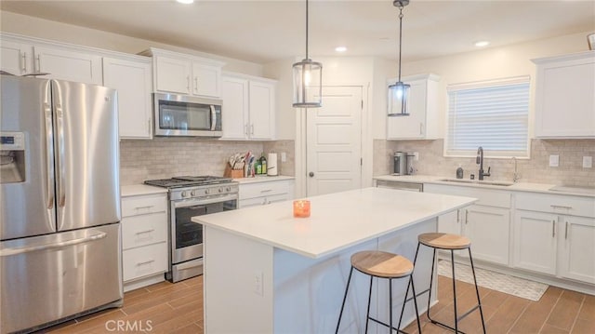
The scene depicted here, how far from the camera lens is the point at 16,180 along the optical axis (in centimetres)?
241

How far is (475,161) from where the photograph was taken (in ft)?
14.2

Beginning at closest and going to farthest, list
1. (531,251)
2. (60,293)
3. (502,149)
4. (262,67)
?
(60,293) → (531,251) → (502,149) → (262,67)

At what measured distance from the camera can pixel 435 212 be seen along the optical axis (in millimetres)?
2328

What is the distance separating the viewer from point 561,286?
131 inches

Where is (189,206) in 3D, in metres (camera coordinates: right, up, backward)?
(-1.08, -0.39, -3.53)

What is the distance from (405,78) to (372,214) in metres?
2.85

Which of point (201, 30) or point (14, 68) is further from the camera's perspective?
point (201, 30)

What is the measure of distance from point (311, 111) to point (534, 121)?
252 cm

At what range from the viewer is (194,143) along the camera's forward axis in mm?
4293

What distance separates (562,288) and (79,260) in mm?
4185

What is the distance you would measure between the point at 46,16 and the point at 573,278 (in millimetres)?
5248

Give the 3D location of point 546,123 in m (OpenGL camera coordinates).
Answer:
(2.46, 0.43, -3.50)

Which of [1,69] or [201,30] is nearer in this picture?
[1,69]

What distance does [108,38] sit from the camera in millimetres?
3566

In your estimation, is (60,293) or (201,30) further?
(201,30)

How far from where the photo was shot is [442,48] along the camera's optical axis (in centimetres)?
418

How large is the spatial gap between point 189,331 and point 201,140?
2.35 metres

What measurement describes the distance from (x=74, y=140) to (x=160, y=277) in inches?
62.6

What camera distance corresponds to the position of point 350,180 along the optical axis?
4625mm

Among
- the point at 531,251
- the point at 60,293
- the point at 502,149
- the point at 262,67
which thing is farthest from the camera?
the point at 262,67

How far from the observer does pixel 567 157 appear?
368cm

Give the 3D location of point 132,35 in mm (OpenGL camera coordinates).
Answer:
(-1712, 1360, -3678)
